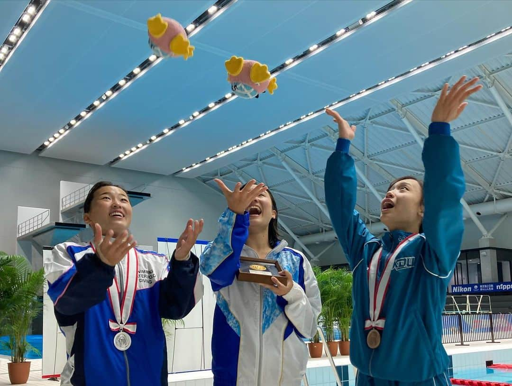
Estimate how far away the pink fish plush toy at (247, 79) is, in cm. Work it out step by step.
Endpoints: (227, 78), (275, 78)
Real size ≈ 29.6 cm
Size in pixels = 275 - 227 = 48 px
Focal length ≈ 510 px
Distance = focal length * real size / size in pixels = 510 * 29.6 / 48 = 314.5 cm
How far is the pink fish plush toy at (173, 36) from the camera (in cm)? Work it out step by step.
Endpoints: (150, 47), (194, 47)
Real size ≈ 23.1 cm
Size in pixels = 194 - 150 = 44 px
Distance = focal length * real size / size in pixels = 510 * 23.1 / 44 = 267.8 cm
